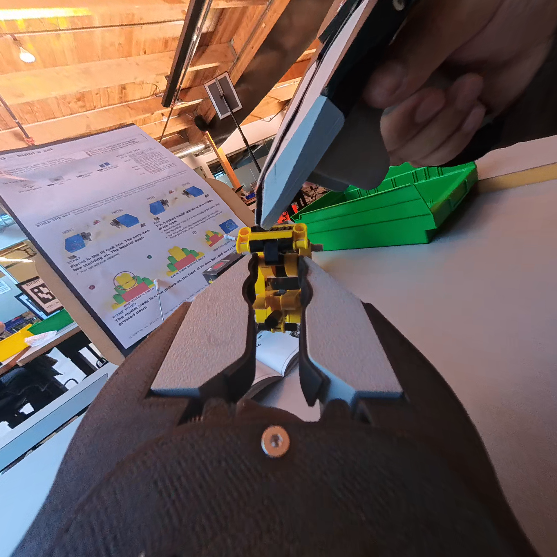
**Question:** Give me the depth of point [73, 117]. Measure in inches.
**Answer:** 167.2 in

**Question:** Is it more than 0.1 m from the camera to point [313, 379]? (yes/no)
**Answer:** No

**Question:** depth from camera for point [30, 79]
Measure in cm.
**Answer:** 305.8 cm

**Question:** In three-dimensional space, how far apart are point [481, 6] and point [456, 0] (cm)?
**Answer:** 1.2 cm

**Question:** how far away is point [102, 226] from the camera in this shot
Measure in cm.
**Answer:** 37.3 cm

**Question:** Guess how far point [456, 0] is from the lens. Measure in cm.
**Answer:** 9.8 cm

